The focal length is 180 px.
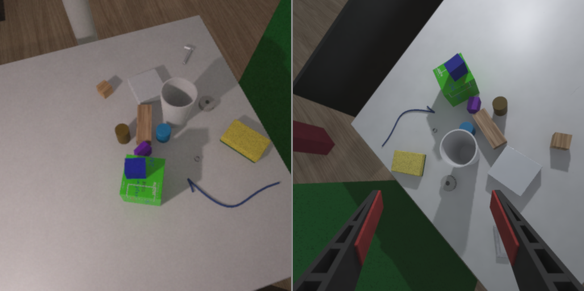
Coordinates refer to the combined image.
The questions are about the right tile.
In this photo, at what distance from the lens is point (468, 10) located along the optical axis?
53.7 cm

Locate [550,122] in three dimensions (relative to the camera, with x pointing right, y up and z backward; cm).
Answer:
(25.5, 5.3, -41.2)

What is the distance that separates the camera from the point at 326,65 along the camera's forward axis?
0.56m

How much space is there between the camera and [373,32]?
1.951 feet

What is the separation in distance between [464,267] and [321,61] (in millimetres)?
1140

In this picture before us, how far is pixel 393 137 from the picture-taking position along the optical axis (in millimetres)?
565

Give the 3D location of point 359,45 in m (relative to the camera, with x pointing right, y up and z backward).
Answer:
(-0.269, 0.340, -0.588)

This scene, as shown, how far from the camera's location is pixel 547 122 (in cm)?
41.5

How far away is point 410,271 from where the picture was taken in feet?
2.34

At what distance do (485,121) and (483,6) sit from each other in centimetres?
36.5

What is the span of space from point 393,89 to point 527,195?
0.50m

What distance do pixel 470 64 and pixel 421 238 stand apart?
0.84m

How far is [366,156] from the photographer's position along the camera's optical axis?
1387 millimetres

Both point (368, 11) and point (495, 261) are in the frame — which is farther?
point (368, 11)

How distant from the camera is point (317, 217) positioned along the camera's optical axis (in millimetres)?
614

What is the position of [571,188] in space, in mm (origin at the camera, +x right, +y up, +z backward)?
(276, -89, -381)

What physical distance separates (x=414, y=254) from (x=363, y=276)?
0.27m

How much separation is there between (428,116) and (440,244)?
786 millimetres

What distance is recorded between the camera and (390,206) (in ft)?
3.17
